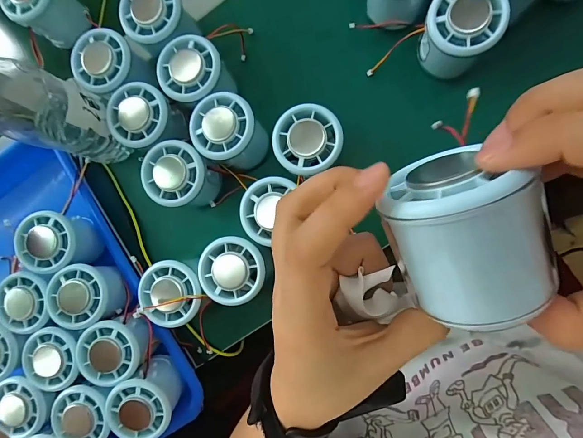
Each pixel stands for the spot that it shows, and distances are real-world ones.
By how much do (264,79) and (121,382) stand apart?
318 mm

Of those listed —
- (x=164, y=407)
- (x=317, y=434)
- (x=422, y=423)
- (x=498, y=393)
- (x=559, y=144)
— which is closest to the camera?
(x=559, y=144)

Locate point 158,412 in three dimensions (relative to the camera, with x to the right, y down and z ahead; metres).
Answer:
(-0.116, 0.169, 0.294)

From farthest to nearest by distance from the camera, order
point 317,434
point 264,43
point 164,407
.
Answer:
point 264,43
point 164,407
point 317,434

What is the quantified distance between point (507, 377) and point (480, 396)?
24mm

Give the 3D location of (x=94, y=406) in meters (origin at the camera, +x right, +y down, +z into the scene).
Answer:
(-0.175, 0.166, 0.299)

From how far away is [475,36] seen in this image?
0.259 m

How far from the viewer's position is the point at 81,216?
0.345 meters

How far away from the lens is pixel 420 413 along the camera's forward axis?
0.279m

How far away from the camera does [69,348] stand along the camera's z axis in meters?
0.303

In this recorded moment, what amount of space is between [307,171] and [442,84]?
168 millimetres

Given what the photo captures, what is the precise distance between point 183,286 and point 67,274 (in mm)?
115

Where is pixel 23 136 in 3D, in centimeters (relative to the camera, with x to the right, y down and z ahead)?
(-22.3, -6.8, 28.0)

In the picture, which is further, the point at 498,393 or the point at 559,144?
the point at 498,393

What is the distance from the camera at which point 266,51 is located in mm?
344

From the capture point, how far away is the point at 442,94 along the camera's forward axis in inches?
12.93

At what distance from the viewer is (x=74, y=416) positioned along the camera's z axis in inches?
11.94

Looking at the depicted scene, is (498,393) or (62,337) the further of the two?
(62,337)

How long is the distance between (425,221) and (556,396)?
0.600 ft

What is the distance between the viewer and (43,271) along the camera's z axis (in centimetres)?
30.6

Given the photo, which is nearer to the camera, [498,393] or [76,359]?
[498,393]

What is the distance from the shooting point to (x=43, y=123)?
0.982 feet

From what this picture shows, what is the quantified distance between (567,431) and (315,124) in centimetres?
24.9
